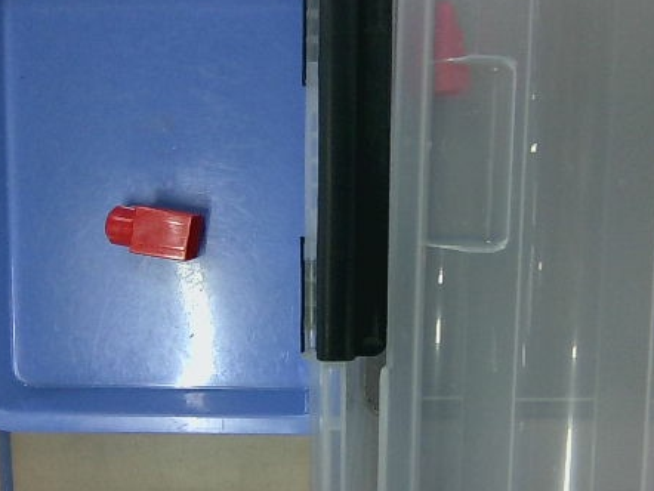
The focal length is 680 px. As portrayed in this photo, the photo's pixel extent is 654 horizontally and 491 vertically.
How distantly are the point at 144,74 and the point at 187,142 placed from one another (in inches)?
2.09

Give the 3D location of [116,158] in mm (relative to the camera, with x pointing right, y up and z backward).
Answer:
(-143, 59, -470)

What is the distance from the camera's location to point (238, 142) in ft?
1.53

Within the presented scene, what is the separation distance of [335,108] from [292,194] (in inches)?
7.41

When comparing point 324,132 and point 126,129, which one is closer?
point 324,132

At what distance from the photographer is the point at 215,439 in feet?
1.58

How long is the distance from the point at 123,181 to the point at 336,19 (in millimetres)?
242

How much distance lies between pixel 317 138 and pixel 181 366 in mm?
247

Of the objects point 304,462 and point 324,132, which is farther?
point 304,462

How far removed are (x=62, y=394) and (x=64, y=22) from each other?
0.822 feet

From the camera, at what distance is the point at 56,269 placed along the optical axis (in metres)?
0.47

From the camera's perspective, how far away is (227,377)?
479 millimetres

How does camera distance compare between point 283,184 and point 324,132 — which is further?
point 283,184

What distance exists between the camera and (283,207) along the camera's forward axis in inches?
18.53

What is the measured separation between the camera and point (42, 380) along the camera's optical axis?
48.0 cm

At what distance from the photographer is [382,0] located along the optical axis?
0.29 meters

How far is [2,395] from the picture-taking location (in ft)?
1.51

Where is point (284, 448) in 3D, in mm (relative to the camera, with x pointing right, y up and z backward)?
(-30, -143, -481)

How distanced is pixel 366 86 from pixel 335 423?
0.15 m

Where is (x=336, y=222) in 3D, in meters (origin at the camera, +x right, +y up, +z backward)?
(0.004, 0.010, -0.289)

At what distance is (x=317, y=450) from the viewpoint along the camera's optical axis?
1.039ft
